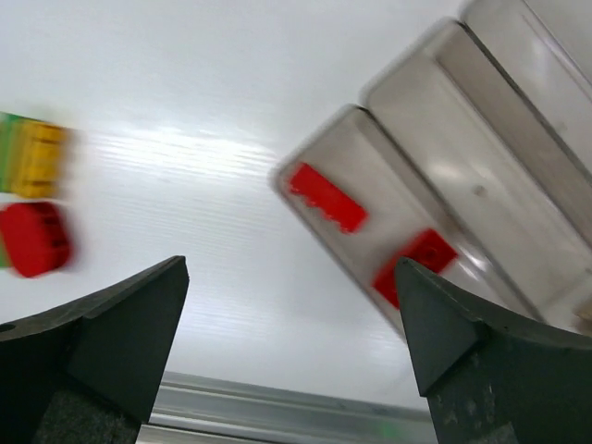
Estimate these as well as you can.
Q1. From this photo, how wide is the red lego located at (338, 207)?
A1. about 2 cm

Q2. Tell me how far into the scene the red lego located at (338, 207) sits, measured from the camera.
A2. about 26 cm

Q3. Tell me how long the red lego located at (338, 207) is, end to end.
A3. about 6 cm

